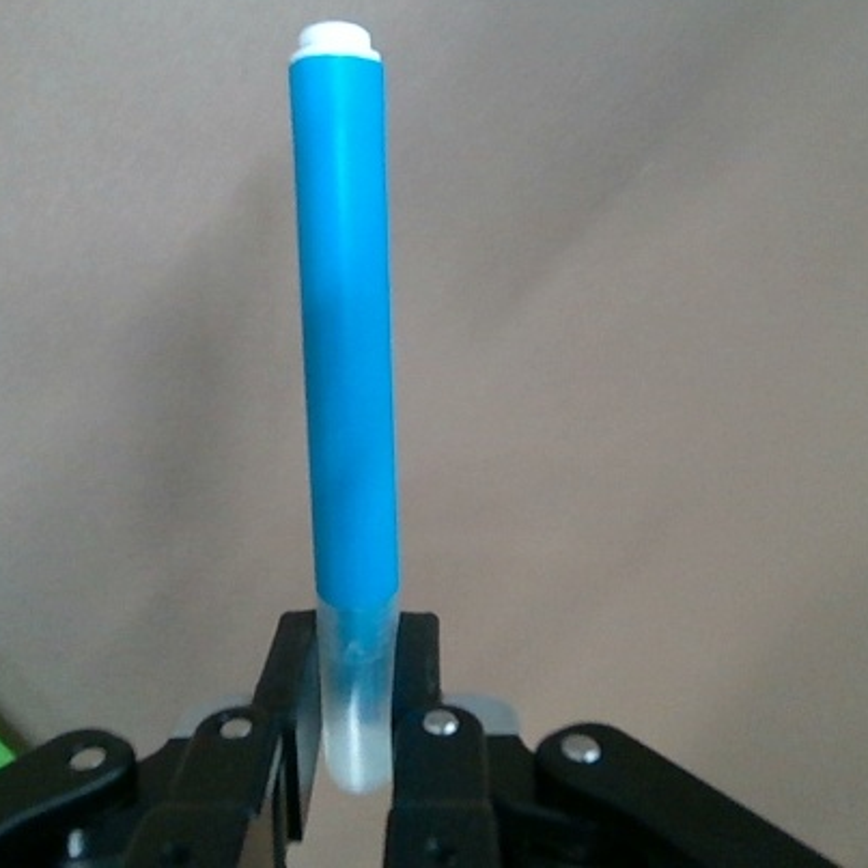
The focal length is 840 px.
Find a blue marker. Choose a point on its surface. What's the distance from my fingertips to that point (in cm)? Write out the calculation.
Where the fingertips would meet: at (357, 657), depth: about 16.4 cm
Blue marker: at (337, 70), depth: about 12.2 cm
Forward = object depth - fingertip depth = 12.2 - 16.4 = -4.2 cm
Right of the fingertips: about 0.0 cm
Down from the fingertips: about -10.1 cm
Total distance = sqrt(forward^2 + right^2 + down^2) = sqrt((-4.2)^2 + 0.0^2 + (-10.1)^2) = 10.9 cm
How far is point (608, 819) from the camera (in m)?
0.098
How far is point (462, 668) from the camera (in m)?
0.325
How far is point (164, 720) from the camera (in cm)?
29.7
